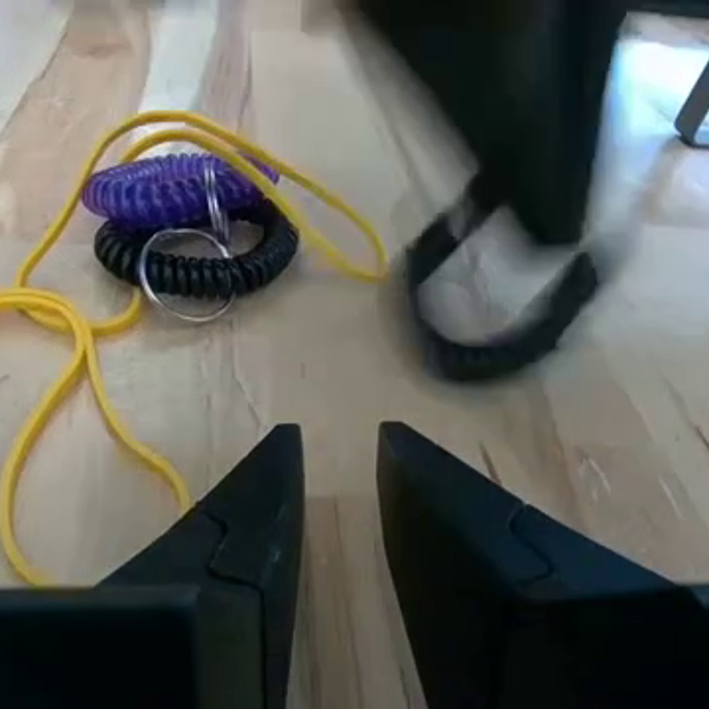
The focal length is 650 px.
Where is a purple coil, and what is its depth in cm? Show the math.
Location: (144, 193)
Endpoints: (84, 203), (246, 180)
Span in pixels = sqrt((246 - 84)^2 + (203 - 180)^2) = 164 px
Real span: about 4.2 cm
Distance from the camera = focal length * real span / span in pixels = 650 * 4.2 / 164 = 16.6 cm
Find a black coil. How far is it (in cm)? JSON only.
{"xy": [192, 276], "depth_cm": 15.8}
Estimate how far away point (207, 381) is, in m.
0.144
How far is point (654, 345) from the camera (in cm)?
17.3
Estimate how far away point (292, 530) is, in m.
0.079
